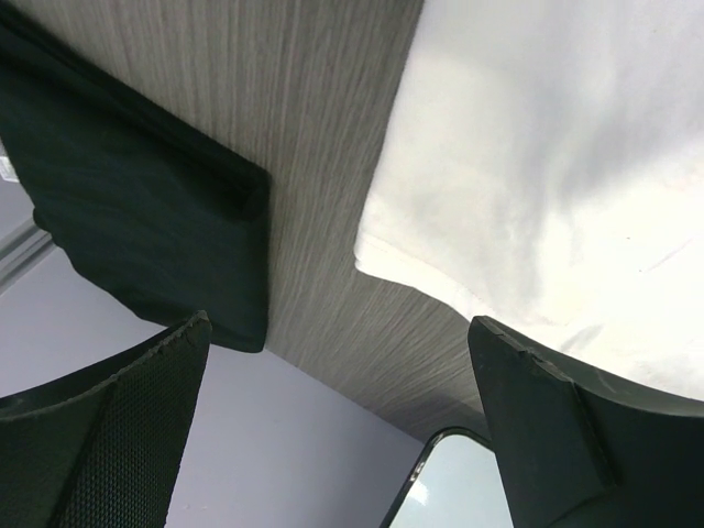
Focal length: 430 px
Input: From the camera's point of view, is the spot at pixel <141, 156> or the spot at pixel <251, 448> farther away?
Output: The spot at pixel <251, 448>.
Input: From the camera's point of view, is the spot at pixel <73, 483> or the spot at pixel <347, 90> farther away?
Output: The spot at pixel <347, 90>.
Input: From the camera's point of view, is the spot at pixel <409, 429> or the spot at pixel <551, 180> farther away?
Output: The spot at pixel <409, 429>.
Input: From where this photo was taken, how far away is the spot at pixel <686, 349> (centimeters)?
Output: 18.5 cm.
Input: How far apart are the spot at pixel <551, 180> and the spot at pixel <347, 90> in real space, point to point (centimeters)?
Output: 8.9 cm.
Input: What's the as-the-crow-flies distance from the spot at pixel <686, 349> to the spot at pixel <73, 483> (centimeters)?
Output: 22.2 cm.
